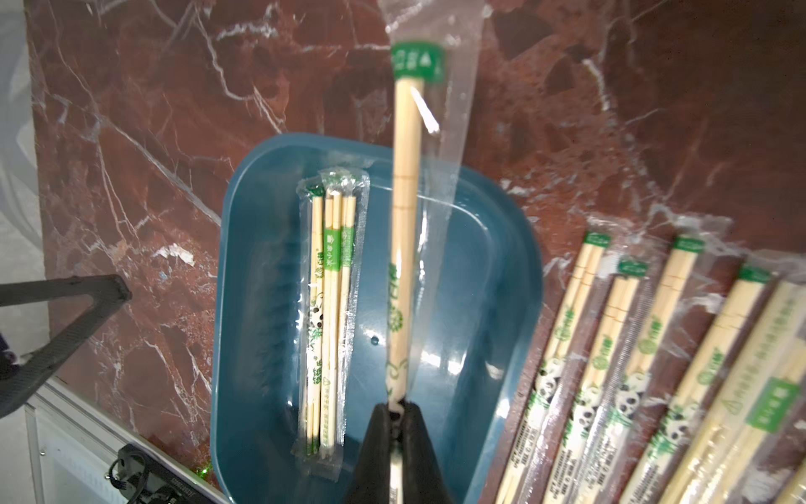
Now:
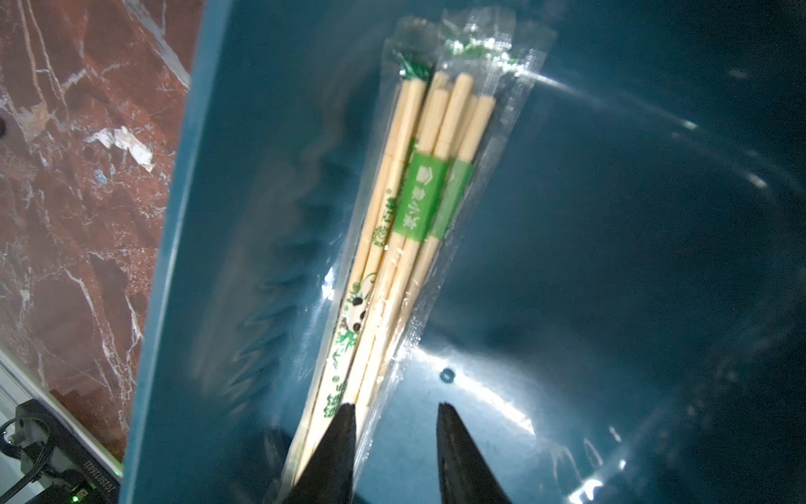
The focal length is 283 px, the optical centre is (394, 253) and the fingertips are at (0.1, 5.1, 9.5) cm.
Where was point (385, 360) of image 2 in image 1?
[339, 340]
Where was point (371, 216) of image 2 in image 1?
[312, 264]
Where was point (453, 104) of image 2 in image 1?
[335, 203]
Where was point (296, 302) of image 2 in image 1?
[285, 320]
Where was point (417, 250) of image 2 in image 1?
[338, 276]
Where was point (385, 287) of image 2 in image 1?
[329, 298]
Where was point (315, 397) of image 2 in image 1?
[306, 373]
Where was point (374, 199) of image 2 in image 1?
[312, 255]
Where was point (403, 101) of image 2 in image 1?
[314, 206]
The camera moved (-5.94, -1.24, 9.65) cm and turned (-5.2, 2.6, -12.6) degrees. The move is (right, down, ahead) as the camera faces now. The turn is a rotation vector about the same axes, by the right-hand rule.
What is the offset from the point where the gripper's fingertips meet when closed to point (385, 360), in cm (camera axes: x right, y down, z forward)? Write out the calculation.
Match in image 1: (339, 340)
Lens distortion: small
With the camera's turn undone = (339, 340) rotated by (5.2, -2.6, 12.6) degrees = (312, 298)
Shift in x = 312 - 385 = -73 px
Pixels from centre = 312 - 394 = -82 px
Depth = (focal length * move right - pixels from centre * move ahead) / shift = (283 * (-5.94) - (-82) * 9.65) / (-73) = (-1681.02 - (-791.3)) / (-73) = -889.72 / (-73) = 12.2 cm
Right of the camera: about -0.4 cm
Down from the camera: about 4.3 cm
Offset = (right, down, depth) - fingertips = (-0.4, 4.3, 12.2) - (0.1, 5.1, 9.5) = (-0.5, -0.8, 2.7) cm
Between the fingers? no
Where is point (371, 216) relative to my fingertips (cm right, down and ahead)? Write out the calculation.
Match in image 1: (312, 264)
Lens distortion: small
With the camera's turn undone = (312, 264) rotated by (5.2, -2.6, 12.6) degrees = (300, 219)
Shift in x = 300 - 371 = -71 px
Pixels from centre = 300 - 394 = -94 px
Depth = (focal length * move right - pixels from centre * move ahead) / shift = (283 * (-5.94) - (-94) * 9.65) / (-71) = (-1681.02 - (-907.1)) / (-71) = -773.92 / (-71) = 10.9 cm
Right of the camera = (x - centre x) * depth / focal length = (371 - 394) * 10.9 / 283 = -0.9 cm
Down from the camera = (y - centre y) * depth / focal length = (216 - 253) * 10.9 / 283 = -1.4 cm
Offset = (right, down, depth) - fingertips = (-0.9, -1.4, 10.9) - (0.1, 5.1, 9.5) = (-1.0, -6.5, 1.4) cm
Between the fingers? no
